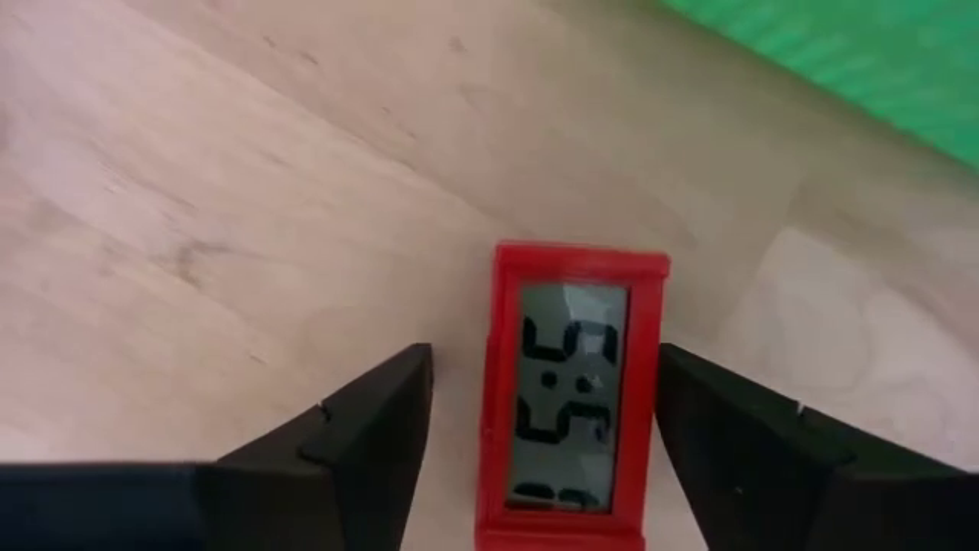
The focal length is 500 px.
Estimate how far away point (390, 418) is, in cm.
7.6
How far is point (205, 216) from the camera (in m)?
0.11
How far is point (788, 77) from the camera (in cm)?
11.3
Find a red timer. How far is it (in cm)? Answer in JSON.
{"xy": [572, 346], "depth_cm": 9.9}
